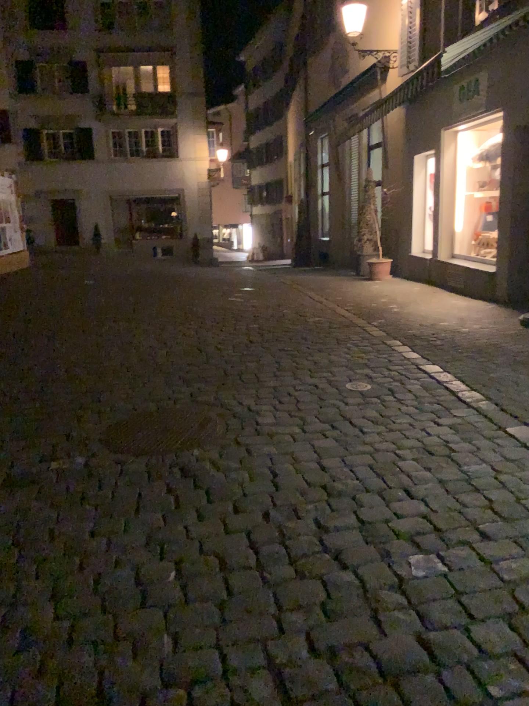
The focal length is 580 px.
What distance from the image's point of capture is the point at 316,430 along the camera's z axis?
3.52 m

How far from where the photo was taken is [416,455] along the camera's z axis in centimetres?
314

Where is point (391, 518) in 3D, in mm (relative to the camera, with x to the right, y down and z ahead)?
(553, 748, 2520)

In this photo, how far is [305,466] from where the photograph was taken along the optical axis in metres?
3.06

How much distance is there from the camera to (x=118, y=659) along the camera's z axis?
1809 mm

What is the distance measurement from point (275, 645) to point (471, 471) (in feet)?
4.88

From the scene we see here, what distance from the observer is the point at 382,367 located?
4.75 metres

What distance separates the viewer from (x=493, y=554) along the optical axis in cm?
223

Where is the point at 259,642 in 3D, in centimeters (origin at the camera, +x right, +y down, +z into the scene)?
(-1, 95, 187)

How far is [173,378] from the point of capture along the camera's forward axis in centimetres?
455

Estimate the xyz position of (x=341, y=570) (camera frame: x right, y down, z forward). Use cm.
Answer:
(29, 85, 219)

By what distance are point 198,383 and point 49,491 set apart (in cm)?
172

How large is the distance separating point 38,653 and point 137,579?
0.44m

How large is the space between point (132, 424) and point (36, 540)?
48.5 inches

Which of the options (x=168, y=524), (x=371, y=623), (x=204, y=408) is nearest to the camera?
(x=371, y=623)

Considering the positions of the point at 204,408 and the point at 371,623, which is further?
the point at 204,408

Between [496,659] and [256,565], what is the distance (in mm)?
891

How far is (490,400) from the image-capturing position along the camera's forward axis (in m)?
3.87

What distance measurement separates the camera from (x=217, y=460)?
3.13m

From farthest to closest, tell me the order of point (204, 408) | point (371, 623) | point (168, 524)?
point (204, 408) > point (168, 524) > point (371, 623)

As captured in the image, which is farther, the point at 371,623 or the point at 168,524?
the point at 168,524

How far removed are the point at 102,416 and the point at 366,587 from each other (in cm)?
223
